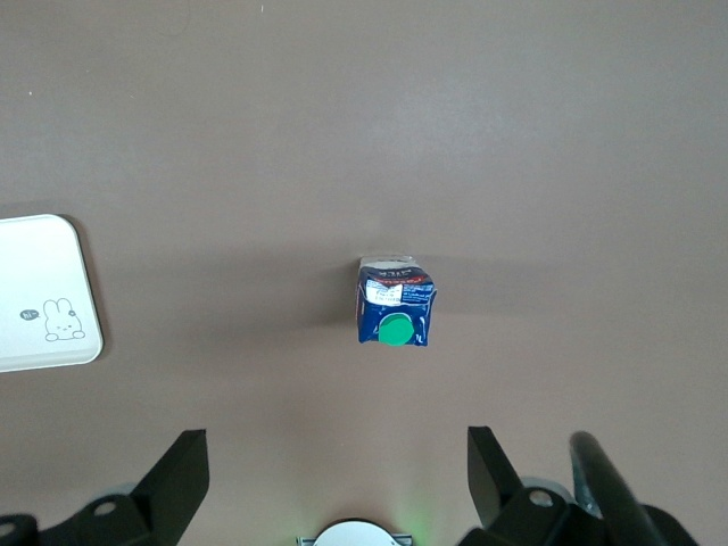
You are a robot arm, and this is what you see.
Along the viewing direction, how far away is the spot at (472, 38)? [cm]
About 55.2 cm.

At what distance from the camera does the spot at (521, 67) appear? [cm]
About 55.8 cm.

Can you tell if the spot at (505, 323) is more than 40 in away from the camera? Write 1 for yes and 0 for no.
0

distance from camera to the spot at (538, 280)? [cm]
About 61.7 cm.

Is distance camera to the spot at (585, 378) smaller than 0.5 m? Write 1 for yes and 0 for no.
0

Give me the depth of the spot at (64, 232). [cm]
About 60.8 cm.

